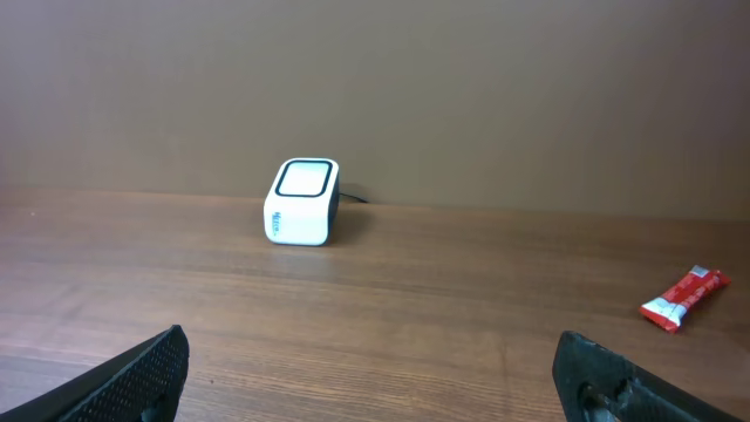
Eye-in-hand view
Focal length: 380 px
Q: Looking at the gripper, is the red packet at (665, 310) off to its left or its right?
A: right
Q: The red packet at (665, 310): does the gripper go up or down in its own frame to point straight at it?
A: down
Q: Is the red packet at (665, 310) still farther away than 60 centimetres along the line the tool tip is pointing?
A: no
